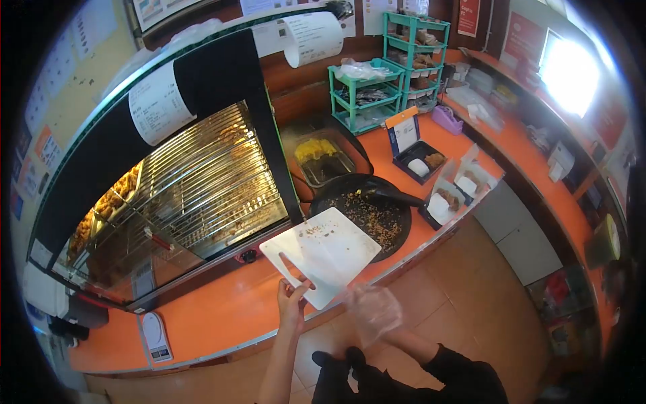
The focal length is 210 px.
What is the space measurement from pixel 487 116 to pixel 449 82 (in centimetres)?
33.9

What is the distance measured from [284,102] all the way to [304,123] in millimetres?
144

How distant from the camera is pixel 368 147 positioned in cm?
89.9

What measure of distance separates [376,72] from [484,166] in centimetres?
69.7

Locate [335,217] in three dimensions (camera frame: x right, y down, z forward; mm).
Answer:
(26, 27, 653)

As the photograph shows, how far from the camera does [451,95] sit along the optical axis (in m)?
1.004

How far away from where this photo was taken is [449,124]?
968 mm

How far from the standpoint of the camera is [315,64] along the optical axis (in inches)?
31.38

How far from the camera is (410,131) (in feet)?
2.795

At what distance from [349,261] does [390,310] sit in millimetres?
200

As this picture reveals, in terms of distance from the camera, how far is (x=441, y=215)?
2.242 feet

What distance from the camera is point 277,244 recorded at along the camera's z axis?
1.622 feet

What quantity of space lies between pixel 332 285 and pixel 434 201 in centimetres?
50.4

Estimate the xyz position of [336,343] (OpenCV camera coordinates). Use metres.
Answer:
(0.068, 0.963, 1.262)

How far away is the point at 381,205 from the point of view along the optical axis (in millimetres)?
736

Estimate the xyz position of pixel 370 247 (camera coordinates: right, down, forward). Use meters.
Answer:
(0.130, 0.113, 0.599)

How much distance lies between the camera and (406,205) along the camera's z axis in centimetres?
67.4
